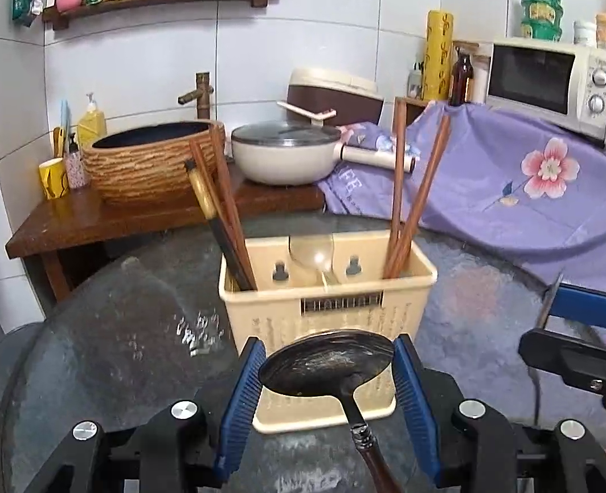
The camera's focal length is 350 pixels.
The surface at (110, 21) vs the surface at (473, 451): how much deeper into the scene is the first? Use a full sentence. The offset in depth of the surface at (110, 21) relative to the surface at (473, 451) is 29.8 in.
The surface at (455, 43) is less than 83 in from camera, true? Yes.
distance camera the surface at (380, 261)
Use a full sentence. The distance between the camera and the surface at (380, 261) comes out to 11.2 in.
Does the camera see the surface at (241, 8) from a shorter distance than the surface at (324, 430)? No.
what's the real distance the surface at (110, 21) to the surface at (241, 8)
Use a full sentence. The estimated distance from the surface at (241, 8) to the surface at (110, 21) is 17.3 in.
